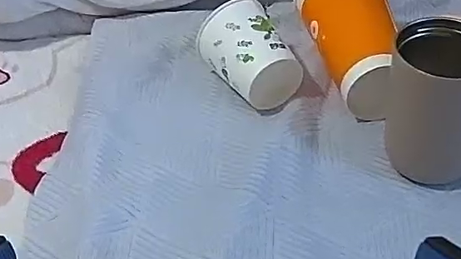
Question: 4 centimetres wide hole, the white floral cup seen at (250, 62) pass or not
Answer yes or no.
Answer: No.

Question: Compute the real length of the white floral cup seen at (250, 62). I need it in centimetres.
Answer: close to 10.1 centimetres

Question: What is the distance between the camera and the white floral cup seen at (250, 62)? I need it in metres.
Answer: Its depth is about 0.502 metres.

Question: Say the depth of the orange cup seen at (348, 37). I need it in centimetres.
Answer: It's roughly 50.1 centimetres from the lens.

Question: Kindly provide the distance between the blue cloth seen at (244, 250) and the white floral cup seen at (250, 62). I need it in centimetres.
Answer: Estimated: 15.9 centimetres.

